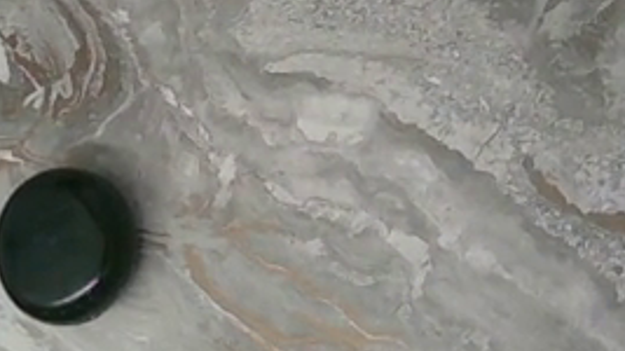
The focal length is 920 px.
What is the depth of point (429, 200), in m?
0.252
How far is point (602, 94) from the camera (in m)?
0.235
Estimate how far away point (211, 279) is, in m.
0.278
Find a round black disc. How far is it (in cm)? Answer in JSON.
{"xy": [66, 244], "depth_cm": 27.8}
